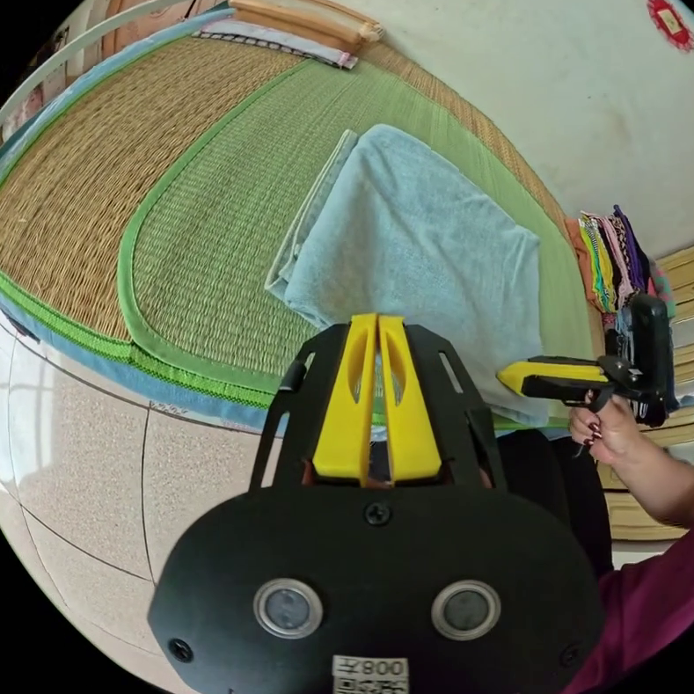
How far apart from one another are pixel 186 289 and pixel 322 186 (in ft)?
0.79

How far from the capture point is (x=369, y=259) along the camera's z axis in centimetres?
31.8

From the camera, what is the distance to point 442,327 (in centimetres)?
35.1

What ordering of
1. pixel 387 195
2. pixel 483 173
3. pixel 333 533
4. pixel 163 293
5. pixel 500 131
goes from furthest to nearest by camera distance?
pixel 500 131
pixel 483 173
pixel 387 195
pixel 163 293
pixel 333 533

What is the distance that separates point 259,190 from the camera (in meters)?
0.31

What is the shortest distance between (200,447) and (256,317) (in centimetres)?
94.8

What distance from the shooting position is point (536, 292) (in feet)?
1.71

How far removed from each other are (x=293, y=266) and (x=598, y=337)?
1735mm

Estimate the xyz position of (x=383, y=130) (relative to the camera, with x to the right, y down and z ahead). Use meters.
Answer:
(0.055, -0.384, 0.333)

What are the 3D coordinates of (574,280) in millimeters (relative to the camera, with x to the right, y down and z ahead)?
(1132, -318, 869)

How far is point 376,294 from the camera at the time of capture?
32.1 centimetres

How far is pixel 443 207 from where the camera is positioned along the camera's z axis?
37.4cm

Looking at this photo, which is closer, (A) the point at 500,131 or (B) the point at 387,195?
(B) the point at 387,195

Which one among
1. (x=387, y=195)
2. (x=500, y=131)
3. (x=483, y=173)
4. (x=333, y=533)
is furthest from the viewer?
(x=500, y=131)

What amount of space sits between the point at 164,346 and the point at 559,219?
1837 millimetres

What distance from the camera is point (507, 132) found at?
0.84 meters

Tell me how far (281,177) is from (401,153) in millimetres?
211

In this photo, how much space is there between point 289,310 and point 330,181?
0.695ft

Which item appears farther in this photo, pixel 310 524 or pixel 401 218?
pixel 401 218

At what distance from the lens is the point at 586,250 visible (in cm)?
97.4

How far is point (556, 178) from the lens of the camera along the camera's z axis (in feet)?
3.17

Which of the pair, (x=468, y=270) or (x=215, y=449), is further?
(x=215, y=449)

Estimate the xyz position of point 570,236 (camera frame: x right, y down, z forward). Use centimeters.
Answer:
(140.7, -69.0, 105.2)
